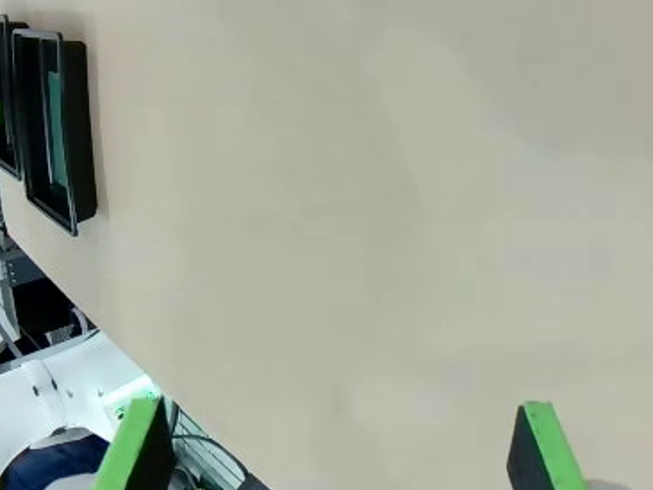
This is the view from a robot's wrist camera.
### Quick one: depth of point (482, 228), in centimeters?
27.2 centimeters

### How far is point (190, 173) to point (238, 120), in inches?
3.0 inches

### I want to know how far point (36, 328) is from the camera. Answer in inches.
100.8 inches

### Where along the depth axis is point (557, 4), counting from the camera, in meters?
0.217 meters

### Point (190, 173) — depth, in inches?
17.3 inches

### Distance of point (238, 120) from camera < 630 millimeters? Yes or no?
Yes

